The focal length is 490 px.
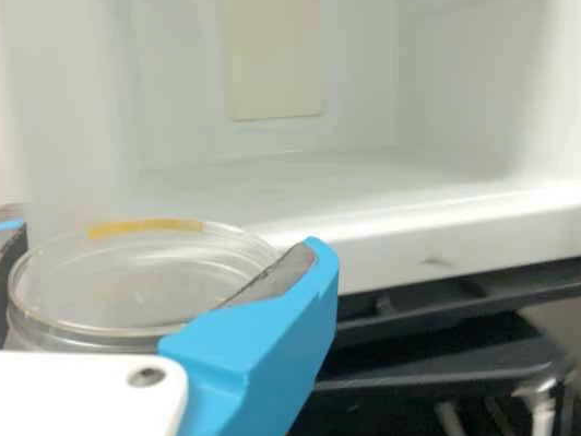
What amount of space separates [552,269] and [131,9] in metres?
0.403

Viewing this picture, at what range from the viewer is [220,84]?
0.477 metres

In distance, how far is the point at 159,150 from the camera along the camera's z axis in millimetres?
489

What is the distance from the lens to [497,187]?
0.317 meters

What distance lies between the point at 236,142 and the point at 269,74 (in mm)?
74

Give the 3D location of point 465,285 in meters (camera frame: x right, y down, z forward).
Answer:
(0.096, 0.037, 0.269)

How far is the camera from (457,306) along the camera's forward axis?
0.257m

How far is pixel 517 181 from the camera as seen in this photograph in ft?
1.042

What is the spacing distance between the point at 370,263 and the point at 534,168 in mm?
132

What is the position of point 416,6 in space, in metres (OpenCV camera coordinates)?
(0.115, -0.193, 0.443)

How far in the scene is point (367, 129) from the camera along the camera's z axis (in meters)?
0.503

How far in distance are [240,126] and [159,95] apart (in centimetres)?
8.1

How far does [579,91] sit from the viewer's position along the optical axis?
26.5 cm

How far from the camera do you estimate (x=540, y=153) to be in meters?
0.300

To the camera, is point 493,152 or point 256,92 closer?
point 493,152

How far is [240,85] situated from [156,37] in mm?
87

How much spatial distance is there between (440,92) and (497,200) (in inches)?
6.95

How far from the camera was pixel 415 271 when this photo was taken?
262 mm

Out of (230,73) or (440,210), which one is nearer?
(440,210)

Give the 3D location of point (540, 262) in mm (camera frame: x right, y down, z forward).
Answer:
(137, 25, 270)
